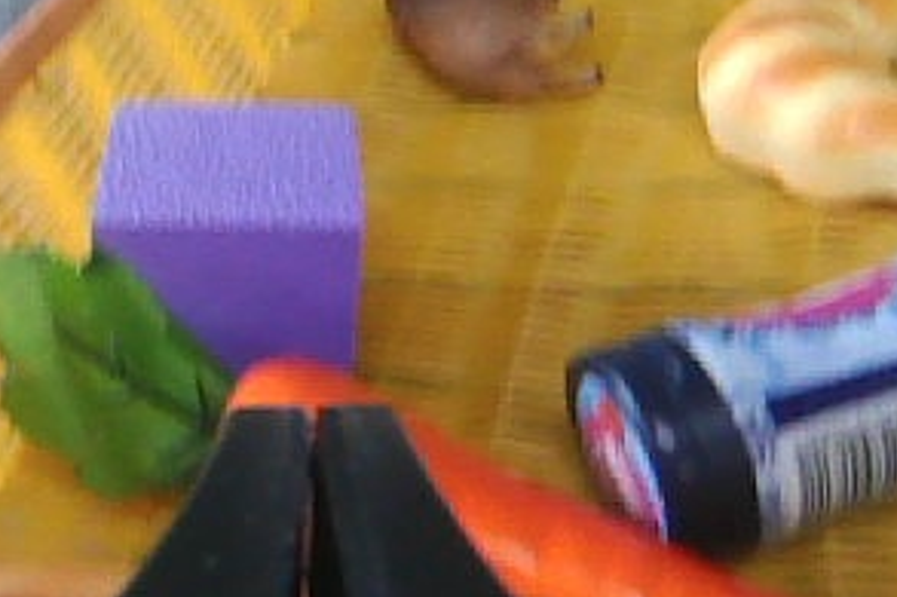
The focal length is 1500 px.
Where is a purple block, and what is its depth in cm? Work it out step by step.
Position in the image: (234, 200)
Endpoints: (93, 234), (362, 240)
Apparent span = √((362 − 93)² + (240 − 234)²) = 269 px
Actual span ≈ 5.9 cm
Distance = focal length × actual span ÷ apparent span = 1500 × 5.9 ÷ 269 = 32.9 cm
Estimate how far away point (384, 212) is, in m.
0.442
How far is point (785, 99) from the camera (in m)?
0.415
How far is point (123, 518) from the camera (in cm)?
33.5
